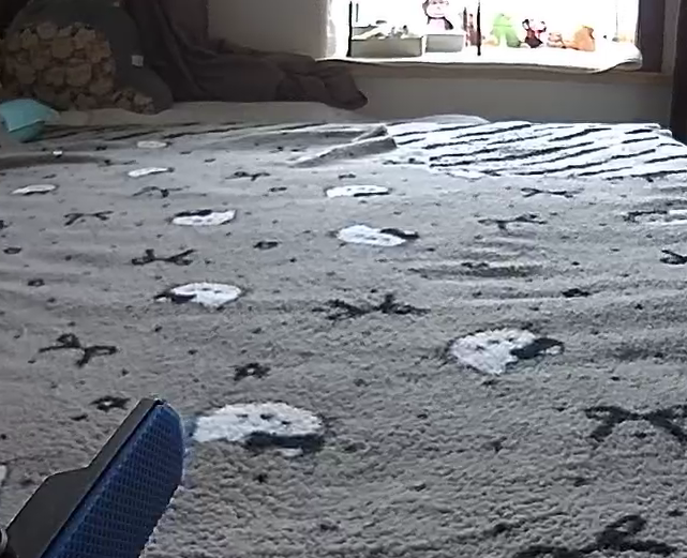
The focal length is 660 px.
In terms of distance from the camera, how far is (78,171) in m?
1.20

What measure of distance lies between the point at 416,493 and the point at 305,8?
1.75m

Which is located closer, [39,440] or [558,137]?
[39,440]

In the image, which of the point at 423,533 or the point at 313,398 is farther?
the point at 313,398

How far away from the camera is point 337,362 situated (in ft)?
1.80

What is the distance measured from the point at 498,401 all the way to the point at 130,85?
1667 mm

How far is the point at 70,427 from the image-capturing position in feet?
1.51

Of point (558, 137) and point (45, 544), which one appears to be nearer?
point (45, 544)

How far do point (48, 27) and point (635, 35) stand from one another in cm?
176.7

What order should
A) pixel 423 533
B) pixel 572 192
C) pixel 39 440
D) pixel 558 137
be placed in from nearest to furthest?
1. pixel 423 533
2. pixel 39 440
3. pixel 572 192
4. pixel 558 137

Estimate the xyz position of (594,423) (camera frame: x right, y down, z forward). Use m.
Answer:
(0.173, 0.105, 0.434)

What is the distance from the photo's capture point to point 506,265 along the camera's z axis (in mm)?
713

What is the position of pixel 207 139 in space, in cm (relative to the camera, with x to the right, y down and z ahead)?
(-30.5, -30.1, 141.8)

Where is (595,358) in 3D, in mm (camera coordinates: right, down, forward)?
(208, 69, 523)

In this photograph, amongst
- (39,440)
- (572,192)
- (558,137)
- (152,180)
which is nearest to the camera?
(39,440)

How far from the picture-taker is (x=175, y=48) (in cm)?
182.4

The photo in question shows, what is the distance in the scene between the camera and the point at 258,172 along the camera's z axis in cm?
112.8

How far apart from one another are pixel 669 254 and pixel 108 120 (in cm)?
149.3

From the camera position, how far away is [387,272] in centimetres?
71.3

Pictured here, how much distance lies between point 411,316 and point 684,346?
0.827 feet

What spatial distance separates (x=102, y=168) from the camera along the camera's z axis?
4.005ft

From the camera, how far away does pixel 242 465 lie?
1.404 feet

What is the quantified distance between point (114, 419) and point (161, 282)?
0.28 meters
